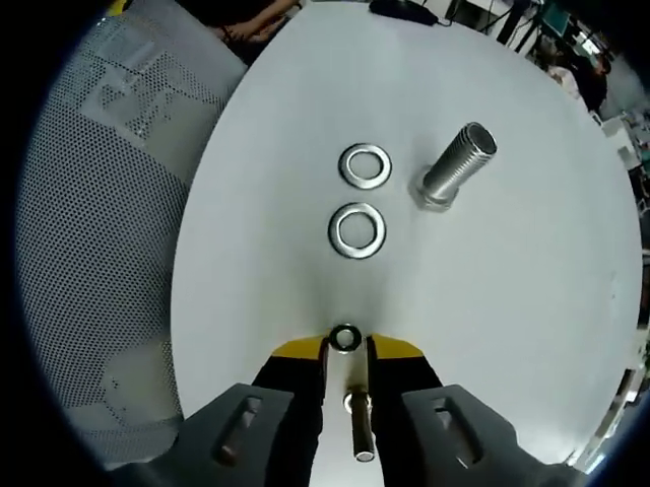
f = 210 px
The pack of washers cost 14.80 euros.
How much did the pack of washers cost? The pack of washers cost 14.80 euros.
Estimate the camera's range to the spot at 294,335. (Unit: inches) approx. 4.9 in
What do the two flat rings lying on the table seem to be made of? They seem to be made of shiny metal.
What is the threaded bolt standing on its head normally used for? Fastening parts together
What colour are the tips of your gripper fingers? Yellow and black
How far does the round white table located at 507,294 lie from the point of view of this shot? (Unit: inches) approx. 4.8 in
